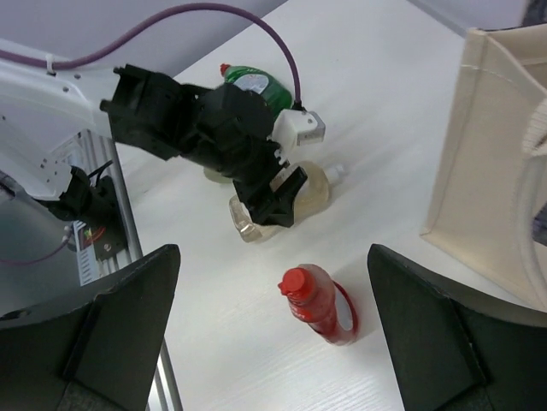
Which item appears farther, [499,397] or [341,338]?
[341,338]

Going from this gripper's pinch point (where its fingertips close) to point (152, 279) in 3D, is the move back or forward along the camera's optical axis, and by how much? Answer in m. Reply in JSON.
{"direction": "back", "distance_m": 0.030}

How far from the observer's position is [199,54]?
2.797 feet

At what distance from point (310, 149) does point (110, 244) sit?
43.1 cm

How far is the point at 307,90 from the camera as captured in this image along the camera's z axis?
659 millimetres

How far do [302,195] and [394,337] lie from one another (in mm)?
392

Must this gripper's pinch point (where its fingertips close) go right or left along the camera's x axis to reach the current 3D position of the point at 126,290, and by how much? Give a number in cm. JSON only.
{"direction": "left", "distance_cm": 4.3}

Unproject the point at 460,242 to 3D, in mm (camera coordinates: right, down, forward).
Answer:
(226, 41, 409)

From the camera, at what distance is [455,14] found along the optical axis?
0.603 metres

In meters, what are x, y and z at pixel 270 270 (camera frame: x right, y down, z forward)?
(-0.010, 0.096, 0.528)

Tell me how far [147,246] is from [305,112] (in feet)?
1.309

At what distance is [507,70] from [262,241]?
41.0cm

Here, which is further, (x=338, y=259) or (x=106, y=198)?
(x=106, y=198)

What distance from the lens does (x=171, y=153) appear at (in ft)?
1.215

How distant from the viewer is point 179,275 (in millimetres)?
580

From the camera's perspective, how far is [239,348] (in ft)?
1.613

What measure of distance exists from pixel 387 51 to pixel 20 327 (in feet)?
2.312

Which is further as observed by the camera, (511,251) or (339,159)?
(339,159)

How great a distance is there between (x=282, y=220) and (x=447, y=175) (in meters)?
0.235

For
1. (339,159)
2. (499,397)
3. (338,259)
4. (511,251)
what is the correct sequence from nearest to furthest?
(499,397) < (511,251) < (338,259) < (339,159)

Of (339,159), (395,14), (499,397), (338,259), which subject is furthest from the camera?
(395,14)

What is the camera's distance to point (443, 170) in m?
0.323

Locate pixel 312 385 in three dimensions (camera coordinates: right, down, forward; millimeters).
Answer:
(47, 233, 439)

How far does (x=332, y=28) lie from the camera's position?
0.710m

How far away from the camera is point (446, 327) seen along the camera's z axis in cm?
8.3

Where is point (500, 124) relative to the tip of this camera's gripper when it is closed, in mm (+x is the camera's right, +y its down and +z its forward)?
(160, -79, 85)

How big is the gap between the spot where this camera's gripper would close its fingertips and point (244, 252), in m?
0.414
